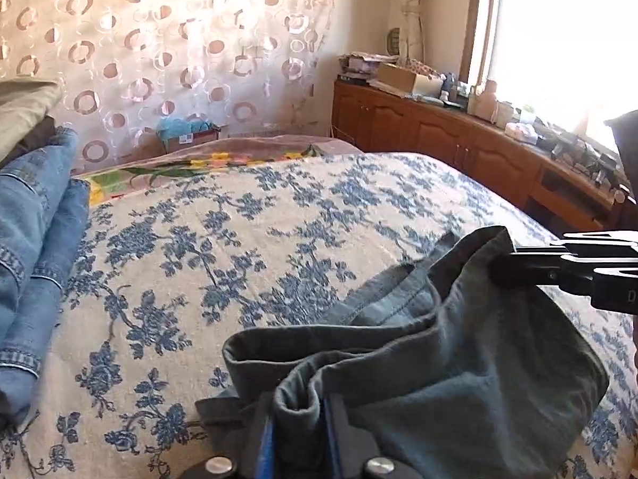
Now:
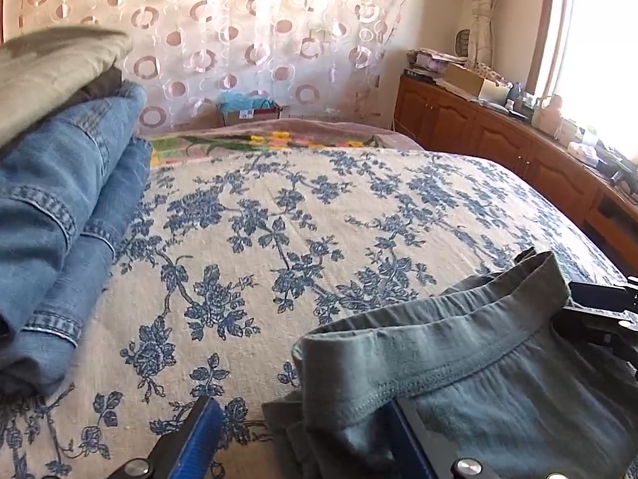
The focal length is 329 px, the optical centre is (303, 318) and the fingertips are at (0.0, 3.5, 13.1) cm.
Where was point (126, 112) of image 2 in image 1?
[60, 158]
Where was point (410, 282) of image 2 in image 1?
[330, 280]
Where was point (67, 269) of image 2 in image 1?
[22, 309]
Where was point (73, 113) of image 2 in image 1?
[13, 167]
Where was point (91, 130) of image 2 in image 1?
[30, 181]
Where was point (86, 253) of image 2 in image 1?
[37, 293]
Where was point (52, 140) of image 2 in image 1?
out of view
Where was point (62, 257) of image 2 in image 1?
[16, 299]
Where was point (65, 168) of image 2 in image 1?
[10, 219]
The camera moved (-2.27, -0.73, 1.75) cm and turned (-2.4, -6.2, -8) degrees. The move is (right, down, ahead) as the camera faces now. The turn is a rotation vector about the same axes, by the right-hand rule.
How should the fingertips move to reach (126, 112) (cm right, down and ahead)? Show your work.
In image 1: (60, 158)
Lens distortion: too large to triangulate
Depth ≈ 18.5 cm
Right of the camera ≈ -13.4 cm
Down from the camera ≈ -15.6 cm
From the fingertips = (right, down, depth) − fingertips = (-13.4, -15.6, 18.5) − (0.0, 3.5, 13.1) = (-13.4, -19.1, 5.4) cm
If I closed now, would that point be between the fingertips? no
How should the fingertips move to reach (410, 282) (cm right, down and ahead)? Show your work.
In image 1: (330, 280)
Lens distortion: too large to triangulate
Depth ≈ 20.4 cm
Right of the camera ≈ 6.9 cm
Down from the camera ≈ -2.3 cm
From the fingertips = (right, down, depth) − fingertips = (6.9, -2.3, 20.4) − (0.0, 3.5, 13.1) = (6.9, -5.8, 7.3) cm
If I closed now, would that point be between the fingertips? no
